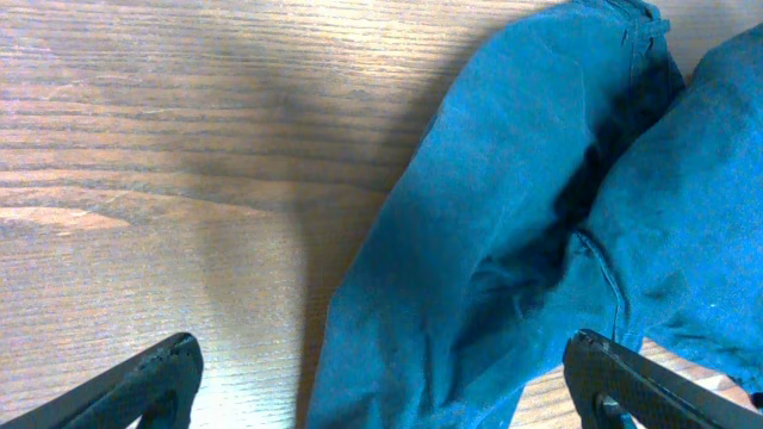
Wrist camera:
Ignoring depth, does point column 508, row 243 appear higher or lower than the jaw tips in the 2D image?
higher
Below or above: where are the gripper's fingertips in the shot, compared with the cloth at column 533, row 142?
below
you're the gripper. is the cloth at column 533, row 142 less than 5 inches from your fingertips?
no
